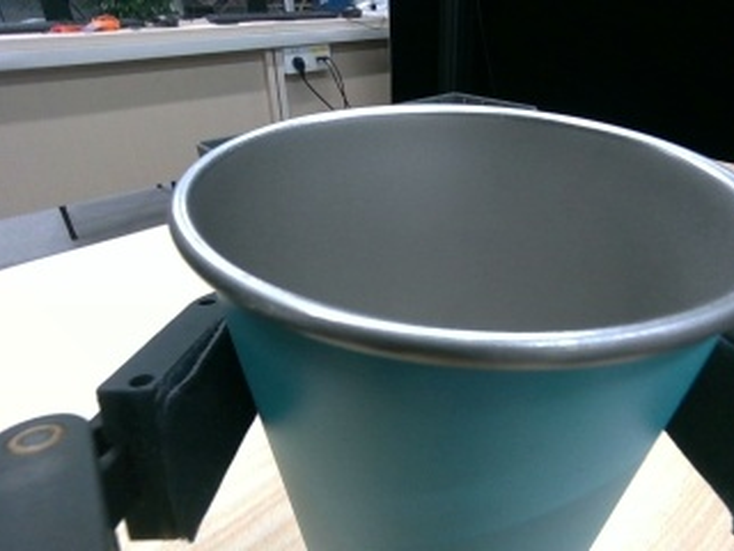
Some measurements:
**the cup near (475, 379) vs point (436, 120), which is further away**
Point (436, 120), by depth.

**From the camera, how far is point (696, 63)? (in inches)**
Maybe 39.1 inches.

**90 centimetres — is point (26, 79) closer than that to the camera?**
No

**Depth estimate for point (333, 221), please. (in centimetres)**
Roughly 11.7 centimetres.

